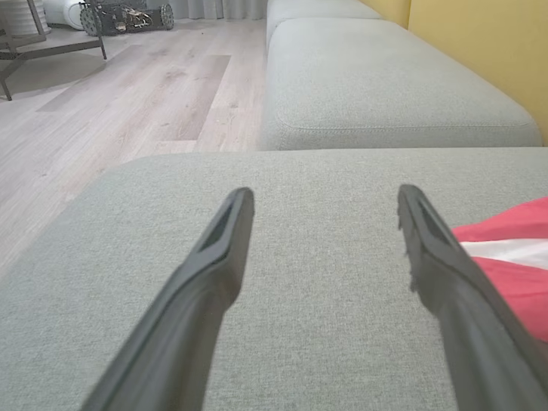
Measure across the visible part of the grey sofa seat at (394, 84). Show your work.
True size ≈ 53.2 cm
Edges: (266, 84), (490, 84)
Apparent size = 490 - 266 = 224 px
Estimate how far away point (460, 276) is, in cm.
7.3
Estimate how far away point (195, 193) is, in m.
0.421
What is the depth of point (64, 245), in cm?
35.5
